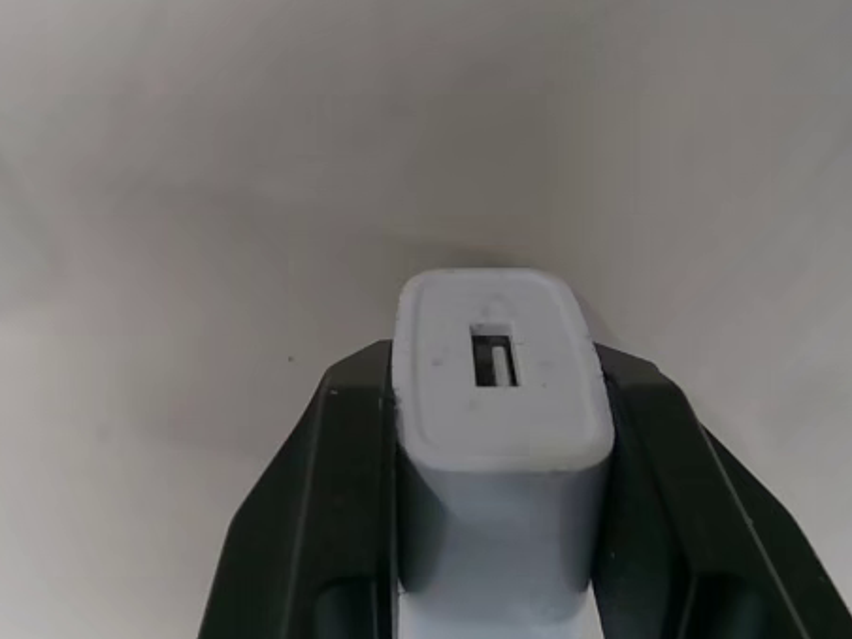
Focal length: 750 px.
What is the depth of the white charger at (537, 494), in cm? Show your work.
Real size ≈ 1.8 cm
Opposite edges: (418, 500), (603, 492)
Size in the image = √((603 - 418)² + (500 - 492)²) = 185 px
Distance from the camera = focal length × real size / size in the image = 750 × 1.8 / 185 = 7.3 cm
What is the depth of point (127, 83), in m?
0.098
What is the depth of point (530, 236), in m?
0.099
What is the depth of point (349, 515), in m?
0.064
